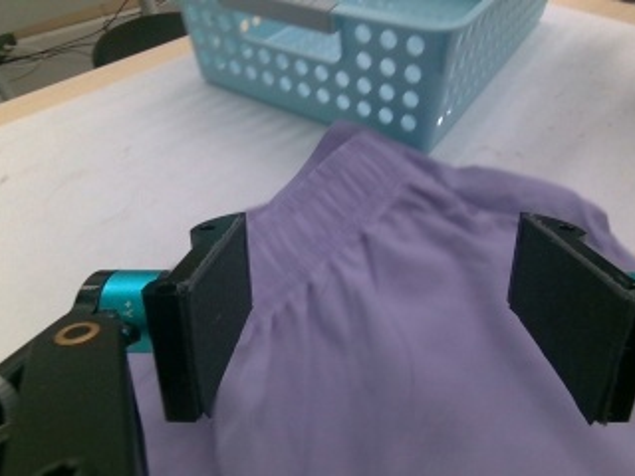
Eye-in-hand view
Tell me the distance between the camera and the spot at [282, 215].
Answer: 21.2 cm
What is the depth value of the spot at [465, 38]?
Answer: 21.9 cm
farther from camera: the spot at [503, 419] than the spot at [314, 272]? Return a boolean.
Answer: false
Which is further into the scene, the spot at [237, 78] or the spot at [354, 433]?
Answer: the spot at [237, 78]
